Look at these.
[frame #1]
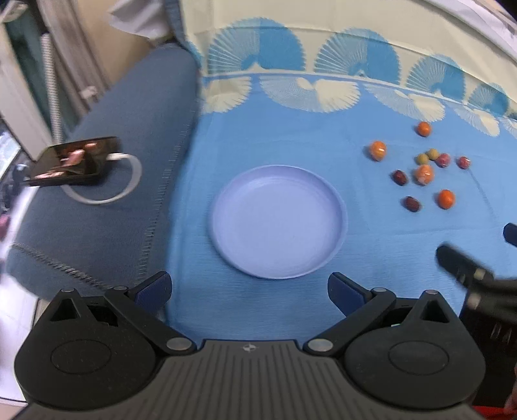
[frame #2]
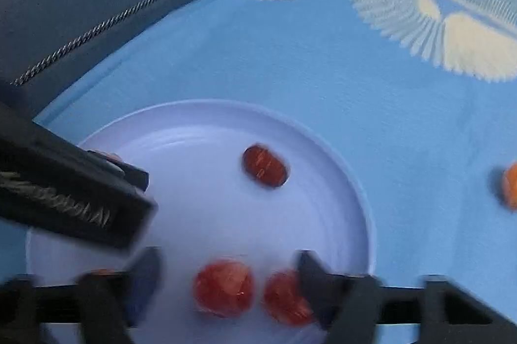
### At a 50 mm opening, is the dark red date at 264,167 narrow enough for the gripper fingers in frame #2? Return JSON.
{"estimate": true}

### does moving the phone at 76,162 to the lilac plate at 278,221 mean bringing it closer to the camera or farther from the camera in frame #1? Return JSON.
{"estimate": "farther"}

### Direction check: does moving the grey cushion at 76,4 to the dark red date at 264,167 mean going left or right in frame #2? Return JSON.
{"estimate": "right"}

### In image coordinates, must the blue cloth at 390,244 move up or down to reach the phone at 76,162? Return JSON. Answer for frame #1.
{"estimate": "up"}

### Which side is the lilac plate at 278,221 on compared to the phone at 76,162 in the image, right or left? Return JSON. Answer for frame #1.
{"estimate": "right"}

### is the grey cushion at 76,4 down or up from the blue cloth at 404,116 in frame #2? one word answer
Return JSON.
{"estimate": "up"}

